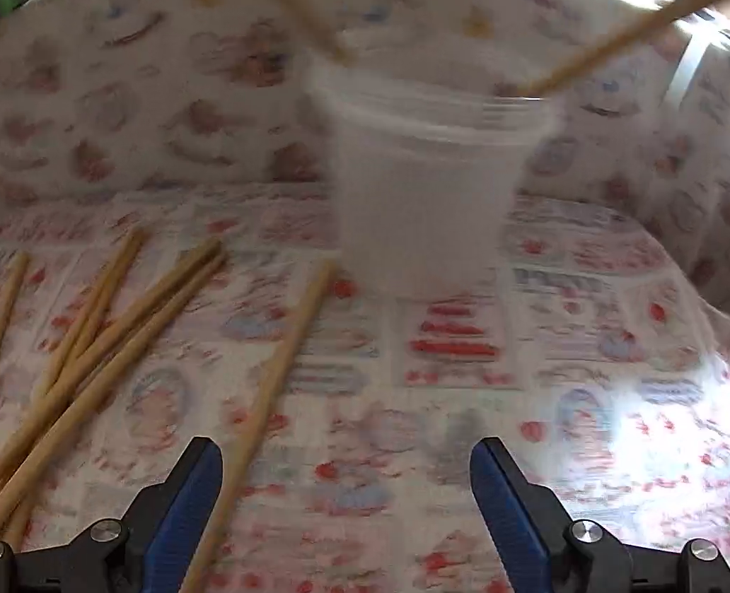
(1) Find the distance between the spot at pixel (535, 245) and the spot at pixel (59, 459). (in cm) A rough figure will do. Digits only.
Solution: 26
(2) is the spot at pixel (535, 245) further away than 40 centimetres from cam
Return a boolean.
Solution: False
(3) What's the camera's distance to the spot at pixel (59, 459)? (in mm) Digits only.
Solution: 133
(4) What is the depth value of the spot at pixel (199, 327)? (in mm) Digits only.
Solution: 183
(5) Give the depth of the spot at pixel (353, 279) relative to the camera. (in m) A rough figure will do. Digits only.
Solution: 0.21
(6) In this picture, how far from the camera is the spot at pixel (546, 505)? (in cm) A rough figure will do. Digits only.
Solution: 8
